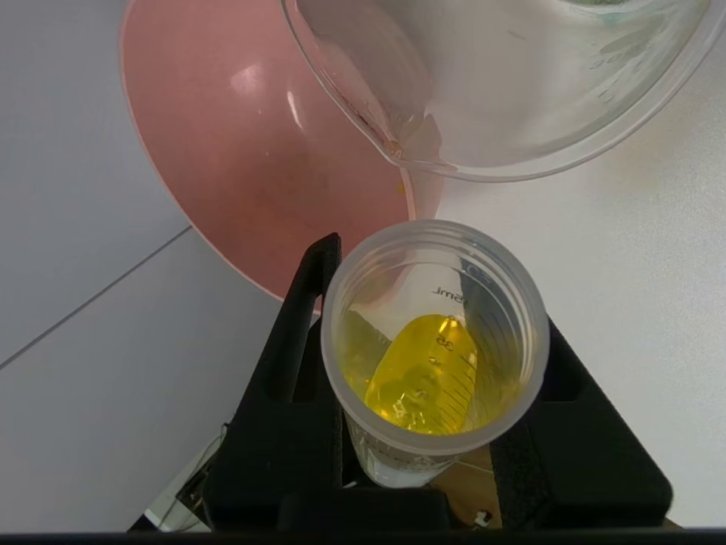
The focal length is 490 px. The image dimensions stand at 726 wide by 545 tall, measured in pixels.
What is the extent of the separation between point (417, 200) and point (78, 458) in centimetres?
40.1

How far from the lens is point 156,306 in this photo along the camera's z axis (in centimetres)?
41.1

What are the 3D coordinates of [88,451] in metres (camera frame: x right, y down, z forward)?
(-0.236, 0.153, 0.416)

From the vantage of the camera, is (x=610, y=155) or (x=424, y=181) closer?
(x=424, y=181)

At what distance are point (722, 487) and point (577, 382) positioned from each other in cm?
26.4

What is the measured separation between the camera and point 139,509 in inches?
21.19

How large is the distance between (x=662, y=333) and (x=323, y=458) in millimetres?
215

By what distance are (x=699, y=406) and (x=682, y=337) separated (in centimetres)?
4.6

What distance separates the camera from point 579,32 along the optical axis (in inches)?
6.78

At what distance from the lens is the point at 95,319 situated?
13.97 inches

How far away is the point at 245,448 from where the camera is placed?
0.07m

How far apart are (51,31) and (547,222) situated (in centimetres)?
25.3

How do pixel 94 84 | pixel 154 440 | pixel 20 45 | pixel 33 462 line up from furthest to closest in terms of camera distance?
pixel 154 440 > pixel 33 462 > pixel 94 84 > pixel 20 45

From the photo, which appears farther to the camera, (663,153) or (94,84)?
(94,84)

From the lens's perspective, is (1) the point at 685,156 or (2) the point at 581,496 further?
(1) the point at 685,156

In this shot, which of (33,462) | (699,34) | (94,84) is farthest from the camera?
(33,462)

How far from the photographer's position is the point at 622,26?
6.42 inches

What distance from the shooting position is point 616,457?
0.07m

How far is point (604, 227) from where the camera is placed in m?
0.21

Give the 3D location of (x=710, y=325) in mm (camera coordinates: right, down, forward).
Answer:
(152, 23, 211)

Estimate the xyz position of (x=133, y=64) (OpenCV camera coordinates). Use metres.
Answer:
(-0.097, -0.088, 0.205)

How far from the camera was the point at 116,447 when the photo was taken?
449 mm

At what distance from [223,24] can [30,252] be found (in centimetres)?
18.1
